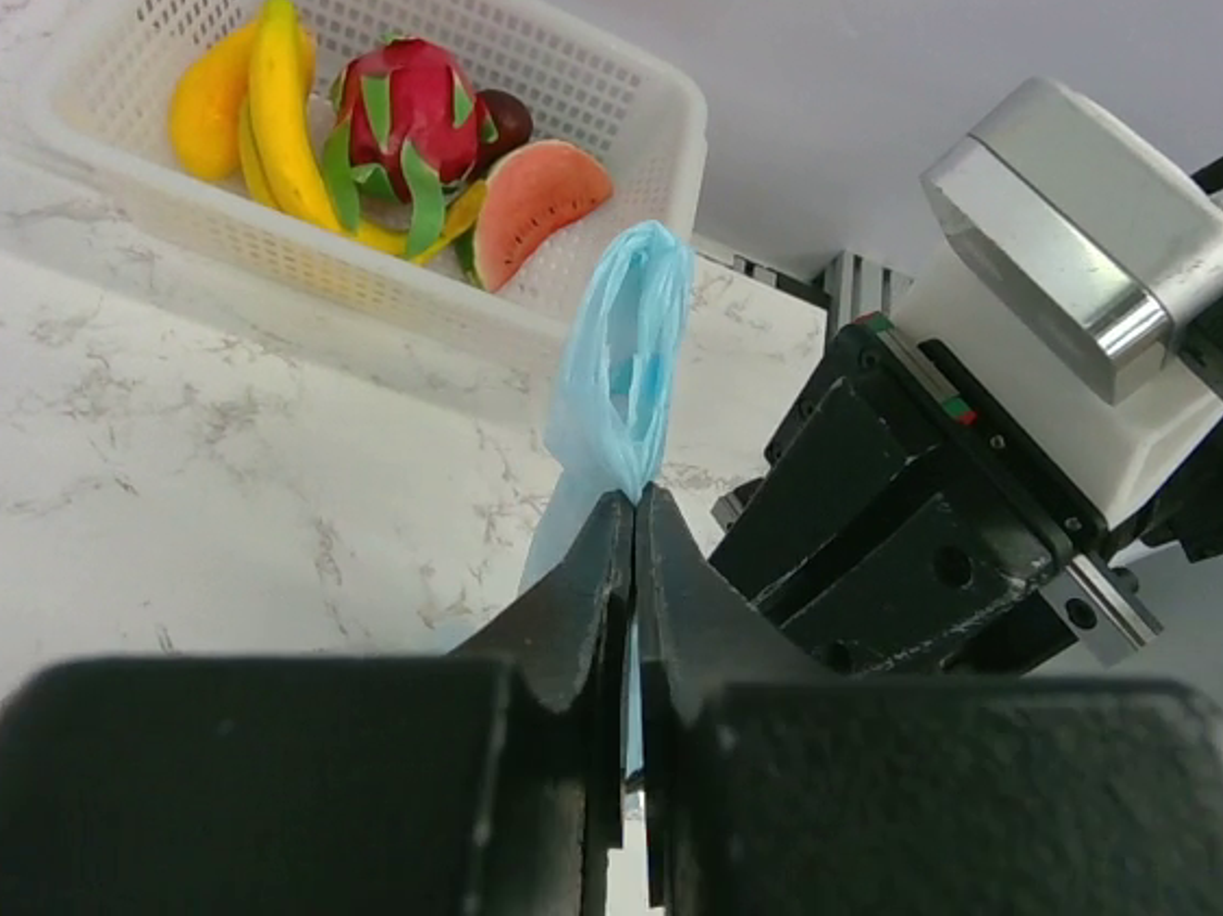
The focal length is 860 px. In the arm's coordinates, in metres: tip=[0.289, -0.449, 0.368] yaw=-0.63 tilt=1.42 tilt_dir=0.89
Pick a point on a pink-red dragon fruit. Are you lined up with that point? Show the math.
Pink-red dragon fruit: pixel (414, 122)
Where the gripper would land if lowered straight down: (408, 766)
Offset right in the picture ≈ -0.055 m
Offset up in the picture ≈ 0.342 m
Picture right, in the arm's axes = (cos(yaw), sin(yaw)) = (cos(-0.63), sin(-0.63)) = (0.808, -0.589)
Picture up, in the arm's axes = (-sin(yaw), cos(yaw)) = (0.589, 0.808)
Move = offset right * picture right + offset up * picture up = -0.055 * (0.808, -0.589) + 0.342 * (0.589, 0.808) = (0.157, 0.309) m
New position = tip + move = (0.289, -0.449) + (0.157, 0.309) = (0.446, -0.140) m
Length of the move = sqrt(0.157^2 + 0.309^2) = 0.347 m
Lined up (within 0.02 m)? 0.347 >= 0.02, so no
